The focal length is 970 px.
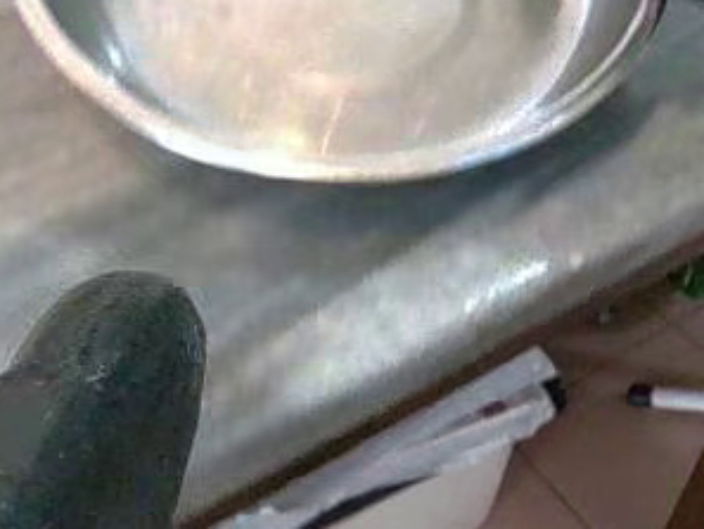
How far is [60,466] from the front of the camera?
0.07 metres

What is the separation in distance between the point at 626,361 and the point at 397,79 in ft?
2.87

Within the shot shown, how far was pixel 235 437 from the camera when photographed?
187mm

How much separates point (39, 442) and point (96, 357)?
0.50 inches

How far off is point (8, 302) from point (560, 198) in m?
0.12

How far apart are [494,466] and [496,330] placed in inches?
24.04

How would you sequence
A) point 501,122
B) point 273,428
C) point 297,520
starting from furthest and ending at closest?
point 297,520 > point 501,122 > point 273,428

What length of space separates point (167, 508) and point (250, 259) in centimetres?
12.0

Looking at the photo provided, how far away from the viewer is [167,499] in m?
0.09

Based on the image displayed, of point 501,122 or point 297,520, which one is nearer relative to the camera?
point 501,122

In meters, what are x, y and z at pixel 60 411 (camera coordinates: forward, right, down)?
(0.073, -0.021, 0.011)

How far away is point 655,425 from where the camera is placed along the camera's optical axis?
993 millimetres

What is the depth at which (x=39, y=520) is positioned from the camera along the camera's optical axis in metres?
0.06

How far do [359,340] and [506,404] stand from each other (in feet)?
1.78

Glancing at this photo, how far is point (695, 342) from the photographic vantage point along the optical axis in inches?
42.00

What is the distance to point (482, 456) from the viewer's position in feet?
2.39

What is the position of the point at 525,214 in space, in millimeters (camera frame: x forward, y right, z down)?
(219, 39, -11)

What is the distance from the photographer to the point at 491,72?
238mm

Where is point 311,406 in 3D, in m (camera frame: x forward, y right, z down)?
(0.193, -0.008, 0.029)

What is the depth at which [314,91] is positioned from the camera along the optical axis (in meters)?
0.24

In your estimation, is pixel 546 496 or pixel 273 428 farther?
pixel 546 496

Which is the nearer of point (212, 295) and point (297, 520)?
point (212, 295)

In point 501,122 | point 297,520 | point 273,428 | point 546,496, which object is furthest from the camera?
point 546,496
